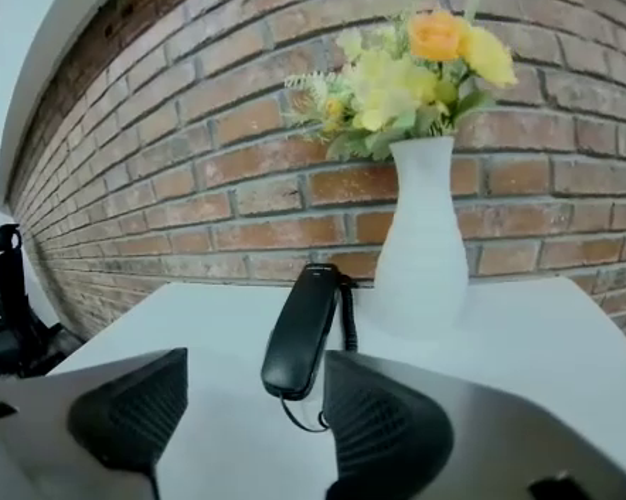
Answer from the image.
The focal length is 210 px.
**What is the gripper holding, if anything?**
The gripper is not holding anything.

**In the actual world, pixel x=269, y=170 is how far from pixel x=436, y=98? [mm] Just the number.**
223

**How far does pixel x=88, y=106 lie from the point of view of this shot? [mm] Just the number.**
271

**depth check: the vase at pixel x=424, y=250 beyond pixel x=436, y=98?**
Yes.

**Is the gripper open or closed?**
It is open.

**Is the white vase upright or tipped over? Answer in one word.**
Upright

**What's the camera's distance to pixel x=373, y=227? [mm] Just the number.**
300

